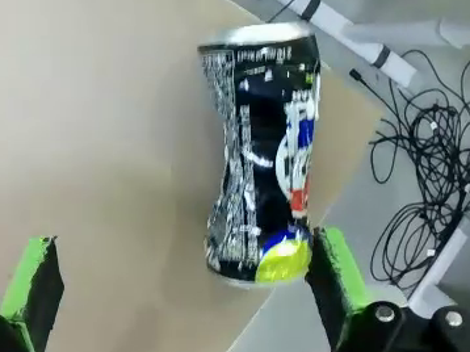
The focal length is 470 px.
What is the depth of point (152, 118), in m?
0.232
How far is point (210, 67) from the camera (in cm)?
19.2
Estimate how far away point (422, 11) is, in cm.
115.6
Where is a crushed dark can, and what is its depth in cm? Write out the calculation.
Location: (261, 68)
Edge pixels: (258, 25), (266, 283)
Size in the image = √((266 − 258)² + (283 − 25)²) = 258 px
Physical size ≈ 10.7 cm
Distance from the camera = focal length × physical size ÷ size in the image = 470 × 10.7 ÷ 258 = 19.5 cm
